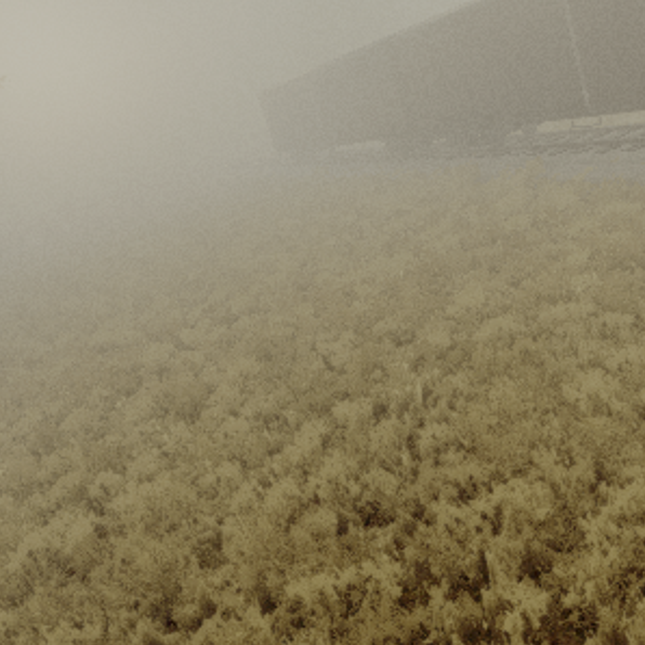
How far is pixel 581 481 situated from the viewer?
6.43m

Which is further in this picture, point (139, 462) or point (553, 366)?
point (139, 462)

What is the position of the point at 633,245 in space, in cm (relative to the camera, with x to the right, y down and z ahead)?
(514, -128, 1085)

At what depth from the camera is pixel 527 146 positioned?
21.4m

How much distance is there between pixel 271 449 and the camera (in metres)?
9.65

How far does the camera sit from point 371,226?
20.0m

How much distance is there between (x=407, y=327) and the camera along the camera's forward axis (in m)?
11.6

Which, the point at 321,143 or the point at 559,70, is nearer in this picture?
the point at 559,70

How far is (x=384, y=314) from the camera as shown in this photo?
12.3 meters

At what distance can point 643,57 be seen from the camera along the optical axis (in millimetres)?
14546

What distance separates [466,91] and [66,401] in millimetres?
15252

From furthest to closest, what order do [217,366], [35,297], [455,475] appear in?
[35,297] → [217,366] → [455,475]

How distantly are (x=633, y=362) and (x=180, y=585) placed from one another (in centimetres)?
552

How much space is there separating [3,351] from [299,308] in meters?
10.7

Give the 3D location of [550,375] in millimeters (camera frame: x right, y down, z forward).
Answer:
(2666, 593, 7815)

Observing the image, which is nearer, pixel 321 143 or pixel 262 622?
pixel 262 622

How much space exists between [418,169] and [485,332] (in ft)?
58.9

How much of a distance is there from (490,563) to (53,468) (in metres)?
6.99

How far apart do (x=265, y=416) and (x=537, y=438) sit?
446cm

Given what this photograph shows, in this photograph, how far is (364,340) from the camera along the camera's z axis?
1110cm

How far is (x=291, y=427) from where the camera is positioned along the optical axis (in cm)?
993

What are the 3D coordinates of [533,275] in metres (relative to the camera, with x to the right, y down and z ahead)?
(3.55, -0.80, 11.19)

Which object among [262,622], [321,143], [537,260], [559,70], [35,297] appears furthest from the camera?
[321,143]
